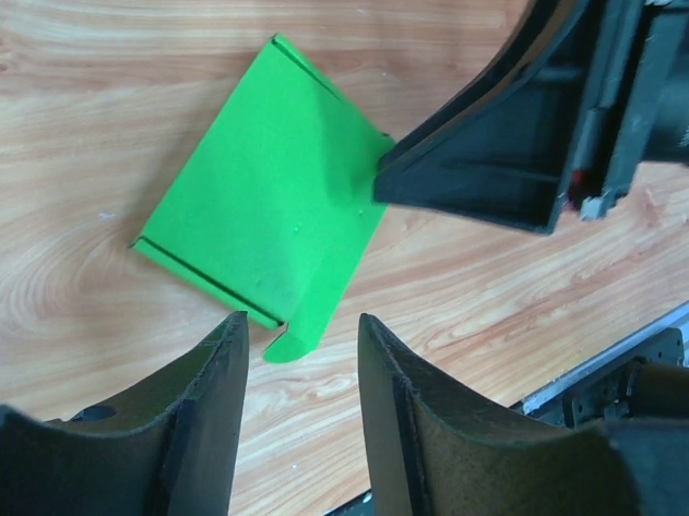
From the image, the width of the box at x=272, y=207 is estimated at 10.2cm.
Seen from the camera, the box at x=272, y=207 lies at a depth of 23.1cm.
